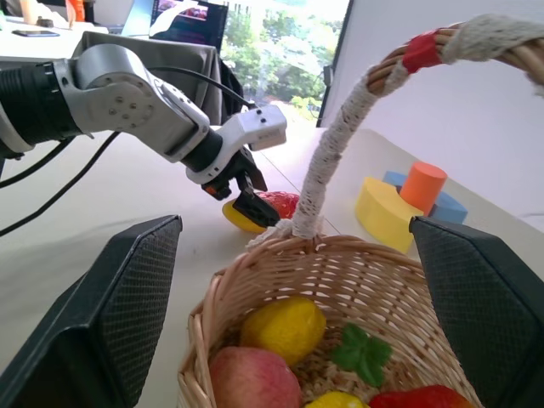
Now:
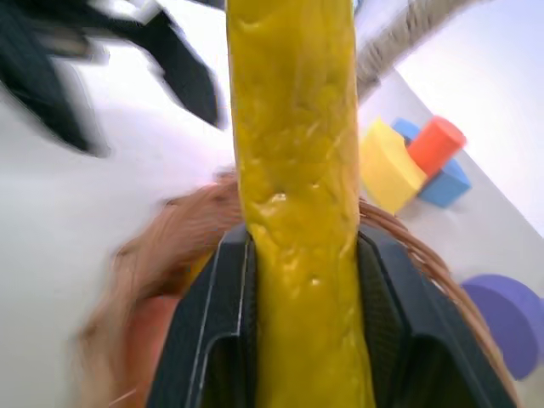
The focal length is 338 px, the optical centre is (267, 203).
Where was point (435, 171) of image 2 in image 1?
[430, 207]
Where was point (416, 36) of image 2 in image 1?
[351, 122]
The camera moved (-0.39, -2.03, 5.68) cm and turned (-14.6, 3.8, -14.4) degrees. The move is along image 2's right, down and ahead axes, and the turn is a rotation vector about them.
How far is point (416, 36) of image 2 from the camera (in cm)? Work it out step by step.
In image 1: (351, 122)
Lens distortion: small
With the camera's turn undone = (351, 122) rotated by (14.6, -3.8, 14.4) degrees = (364, 50)
Shift in x = 364 − 416 = -52 px
Pixels from centre = 364 − 267 = 97 px
Depth = (focal length × move right − pixels from centre × move ahead) / shift = (338 × (-0.39) − 97 × 5.68) / (-52) = (-131.82 − 550.96) / (-52) = -682.78 / (-52) = 13.1 cm
